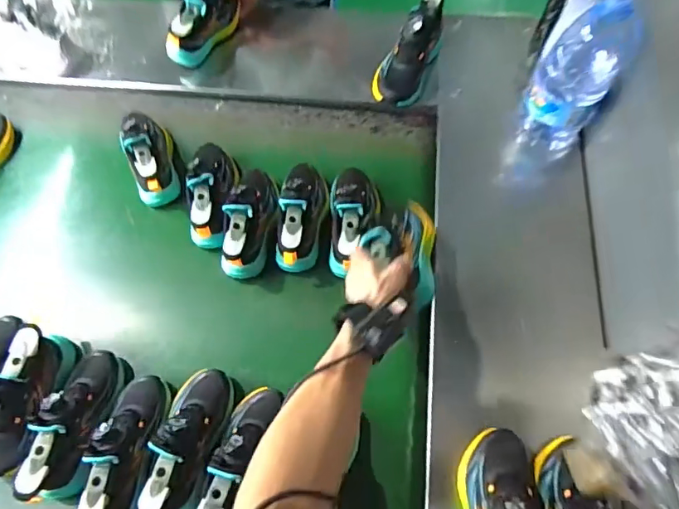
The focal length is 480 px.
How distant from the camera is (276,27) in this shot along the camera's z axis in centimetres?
101.6

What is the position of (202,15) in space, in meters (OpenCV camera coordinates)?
(-0.246, -0.429, 0.862)

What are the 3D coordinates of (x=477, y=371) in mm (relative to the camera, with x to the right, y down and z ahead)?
(193, 165, 688)

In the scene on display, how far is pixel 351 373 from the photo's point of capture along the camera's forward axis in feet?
1.465

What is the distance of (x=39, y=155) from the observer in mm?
899

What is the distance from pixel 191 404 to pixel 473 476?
0.369 m

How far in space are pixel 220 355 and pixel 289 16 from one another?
72.8 centimetres

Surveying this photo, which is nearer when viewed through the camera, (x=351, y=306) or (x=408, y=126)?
(x=351, y=306)

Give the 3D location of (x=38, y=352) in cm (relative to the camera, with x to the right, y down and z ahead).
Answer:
(-40.8, 13.3, 64.4)

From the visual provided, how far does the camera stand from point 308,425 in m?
0.384

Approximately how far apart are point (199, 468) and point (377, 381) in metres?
0.265

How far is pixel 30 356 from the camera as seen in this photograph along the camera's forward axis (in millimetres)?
633

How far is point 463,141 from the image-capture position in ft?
4.223

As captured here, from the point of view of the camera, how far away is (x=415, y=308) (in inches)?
24.18

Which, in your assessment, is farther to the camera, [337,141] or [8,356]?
[337,141]

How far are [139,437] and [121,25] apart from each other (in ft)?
3.048

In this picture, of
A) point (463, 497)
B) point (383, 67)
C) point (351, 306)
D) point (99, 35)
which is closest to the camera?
point (351, 306)

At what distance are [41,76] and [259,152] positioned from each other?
18.61 inches

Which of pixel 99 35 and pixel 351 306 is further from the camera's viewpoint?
pixel 99 35

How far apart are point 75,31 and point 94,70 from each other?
5.64 inches

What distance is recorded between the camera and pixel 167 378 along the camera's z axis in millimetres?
715

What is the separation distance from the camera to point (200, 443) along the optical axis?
23.89 inches

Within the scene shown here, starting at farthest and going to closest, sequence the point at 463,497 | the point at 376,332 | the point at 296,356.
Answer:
the point at 296,356 → the point at 463,497 → the point at 376,332
